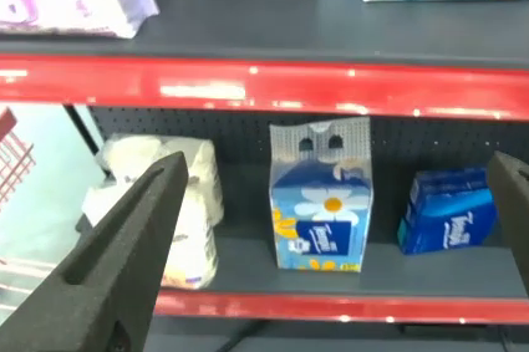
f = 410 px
Operator: Identify the dark blue pack and give its position relative to the camera as x, y, z in centimeters, using the axes x right, y up, z backward.
Robot: (21.8, -4.1, -60.3)
